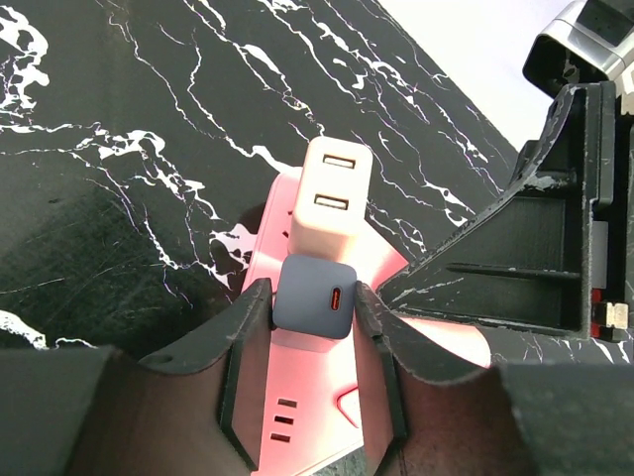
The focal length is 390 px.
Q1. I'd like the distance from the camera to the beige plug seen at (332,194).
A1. 14.1 centimetres.

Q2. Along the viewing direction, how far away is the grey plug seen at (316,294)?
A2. 13.8 centimetres.

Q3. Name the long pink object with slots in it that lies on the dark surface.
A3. It is a pink socket strip.

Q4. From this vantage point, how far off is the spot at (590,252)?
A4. 14.2 centimetres.

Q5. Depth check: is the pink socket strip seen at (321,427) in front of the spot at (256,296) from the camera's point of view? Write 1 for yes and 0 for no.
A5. 0

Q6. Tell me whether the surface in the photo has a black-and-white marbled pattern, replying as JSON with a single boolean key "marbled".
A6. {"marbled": true}

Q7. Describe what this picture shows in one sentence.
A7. Black gripper fingers are around a grey plug at a pink socket strip, next to a beige plug, on a black surface with white marble veining.

